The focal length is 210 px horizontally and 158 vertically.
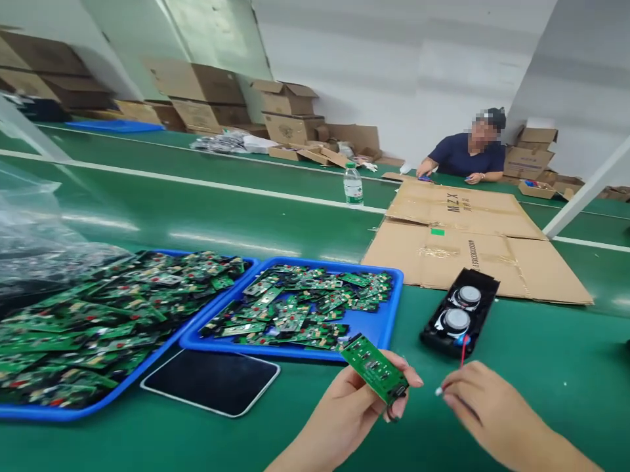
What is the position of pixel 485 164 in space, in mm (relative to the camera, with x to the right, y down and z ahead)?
(1058, -669, 1090)

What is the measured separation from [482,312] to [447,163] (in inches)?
56.77

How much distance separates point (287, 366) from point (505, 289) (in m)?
0.499

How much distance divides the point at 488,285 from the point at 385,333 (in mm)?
258

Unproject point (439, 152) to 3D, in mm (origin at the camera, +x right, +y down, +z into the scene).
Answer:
(797, -801, 1286)

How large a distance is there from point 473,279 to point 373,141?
10.743 ft

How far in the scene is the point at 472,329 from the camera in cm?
32.5

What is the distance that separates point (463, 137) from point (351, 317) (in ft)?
4.885

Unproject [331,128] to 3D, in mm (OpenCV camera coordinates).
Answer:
(199, -1935, 3099)

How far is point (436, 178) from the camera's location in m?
1.329

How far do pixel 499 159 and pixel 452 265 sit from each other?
48.23 inches

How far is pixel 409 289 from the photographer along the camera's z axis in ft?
1.570

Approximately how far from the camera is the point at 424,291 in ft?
1.530

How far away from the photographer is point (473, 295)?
36.4cm

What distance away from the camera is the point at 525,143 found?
1738mm

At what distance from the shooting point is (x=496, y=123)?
0.892m

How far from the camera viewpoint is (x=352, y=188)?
801mm

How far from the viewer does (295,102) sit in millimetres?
2946
